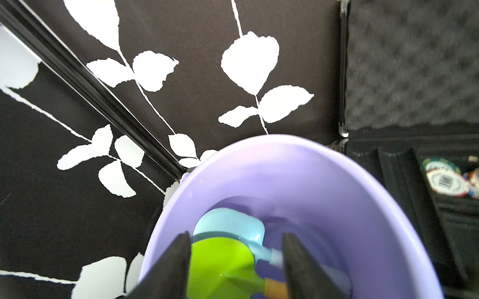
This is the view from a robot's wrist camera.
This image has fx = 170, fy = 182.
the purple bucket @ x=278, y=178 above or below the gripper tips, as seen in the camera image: above
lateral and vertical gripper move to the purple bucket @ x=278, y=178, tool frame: 6 centimeters right, then 5 centimeters down
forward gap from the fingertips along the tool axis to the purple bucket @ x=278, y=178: 11 centimeters
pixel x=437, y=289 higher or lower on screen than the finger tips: lower
